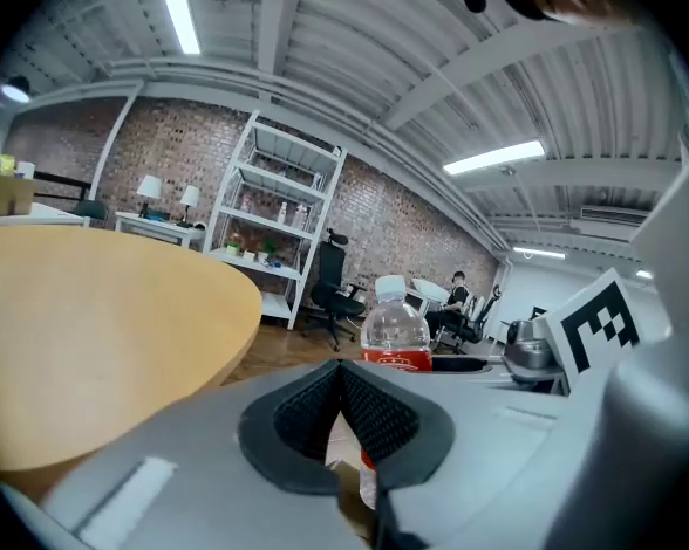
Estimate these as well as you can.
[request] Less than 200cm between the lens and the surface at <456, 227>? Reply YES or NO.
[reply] NO.
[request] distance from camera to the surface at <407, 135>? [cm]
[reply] Approximately 208.4cm.
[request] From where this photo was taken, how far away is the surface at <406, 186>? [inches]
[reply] 102.9in from the camera.
